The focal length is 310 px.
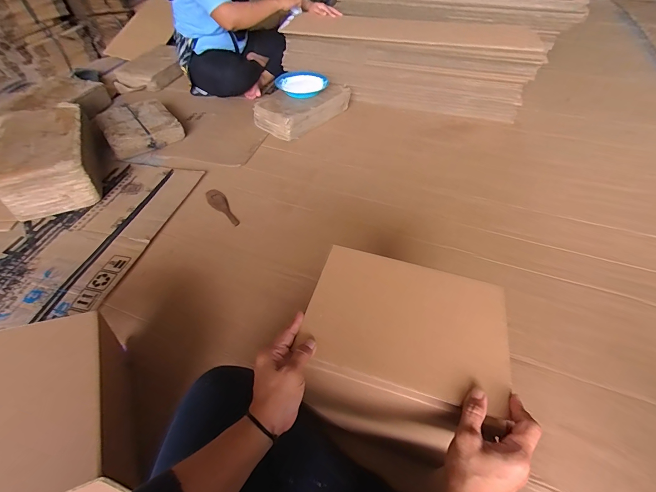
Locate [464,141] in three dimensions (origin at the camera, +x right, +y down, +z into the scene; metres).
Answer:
(0.487, -0.374, 1.117)

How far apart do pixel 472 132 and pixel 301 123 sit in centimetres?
65.4

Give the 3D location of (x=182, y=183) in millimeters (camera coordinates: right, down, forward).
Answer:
(-465, -198, 999)

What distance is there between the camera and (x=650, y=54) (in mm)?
1546

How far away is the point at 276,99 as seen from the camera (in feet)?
3.95

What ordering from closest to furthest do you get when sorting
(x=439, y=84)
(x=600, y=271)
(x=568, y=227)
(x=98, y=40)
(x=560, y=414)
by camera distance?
(x=560, y=414), (x=600, y=271), (x=568, y=227), (x=439, y=84), (x=98, y=40)

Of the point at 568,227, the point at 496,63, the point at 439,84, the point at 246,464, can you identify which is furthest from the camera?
the point at 439,84

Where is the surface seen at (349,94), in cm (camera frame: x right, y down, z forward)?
(8.7, -62.2, 129.1)

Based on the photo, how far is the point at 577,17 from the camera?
1115 mm

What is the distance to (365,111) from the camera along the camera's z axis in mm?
1381

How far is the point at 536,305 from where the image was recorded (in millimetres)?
749

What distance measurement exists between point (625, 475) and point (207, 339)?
0.81m

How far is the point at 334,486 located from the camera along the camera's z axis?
45.2cm

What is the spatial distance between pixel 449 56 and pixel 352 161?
0.59 meters

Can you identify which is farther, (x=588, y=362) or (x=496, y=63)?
(x=496, y=63)

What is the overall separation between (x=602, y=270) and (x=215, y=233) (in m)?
1.04

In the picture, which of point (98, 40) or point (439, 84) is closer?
point (439, 84)

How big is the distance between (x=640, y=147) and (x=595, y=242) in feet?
1.77

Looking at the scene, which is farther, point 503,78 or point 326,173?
point 503,78

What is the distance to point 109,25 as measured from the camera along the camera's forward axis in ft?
5.37

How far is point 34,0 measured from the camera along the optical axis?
54.33 inches

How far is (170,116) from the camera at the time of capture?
1190 mm

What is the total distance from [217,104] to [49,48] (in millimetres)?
842
